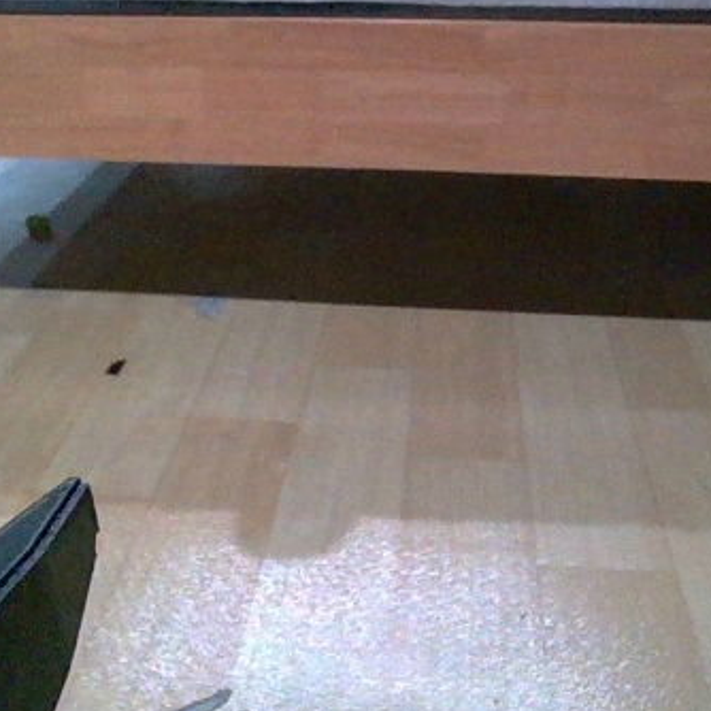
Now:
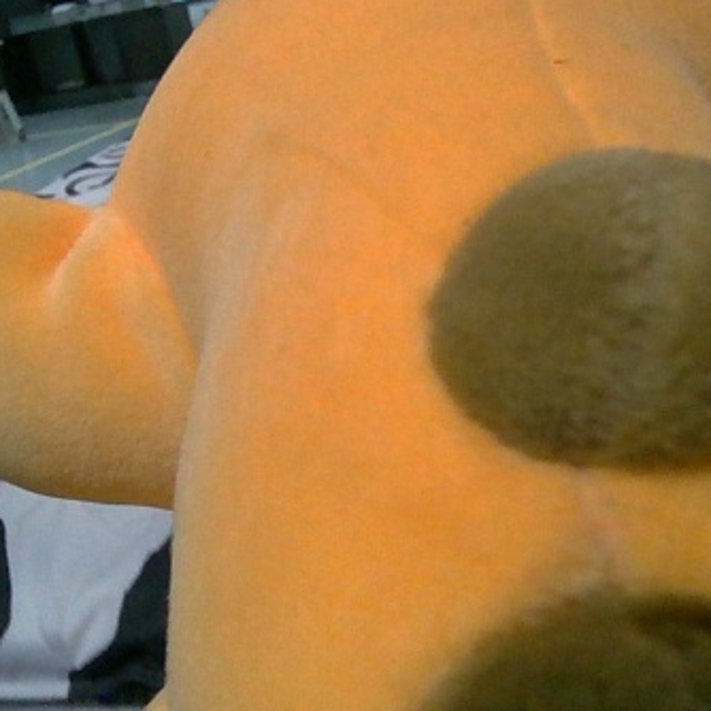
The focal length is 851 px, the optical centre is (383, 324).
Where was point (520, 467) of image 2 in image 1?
out of view
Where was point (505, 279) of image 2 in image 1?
out of view
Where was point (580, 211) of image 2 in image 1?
out of view
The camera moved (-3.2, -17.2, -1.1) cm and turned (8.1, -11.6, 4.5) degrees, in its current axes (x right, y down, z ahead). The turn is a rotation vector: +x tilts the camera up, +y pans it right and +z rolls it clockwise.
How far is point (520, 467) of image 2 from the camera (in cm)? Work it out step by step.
Same point in image 1: out of view, so can't triangulate
Estimated depth ≈ 8.1 cm
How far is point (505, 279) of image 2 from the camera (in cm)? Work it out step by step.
Same point in image 1: out of view, so can't triangulate
Estimated depth ≈ 8.7 cm
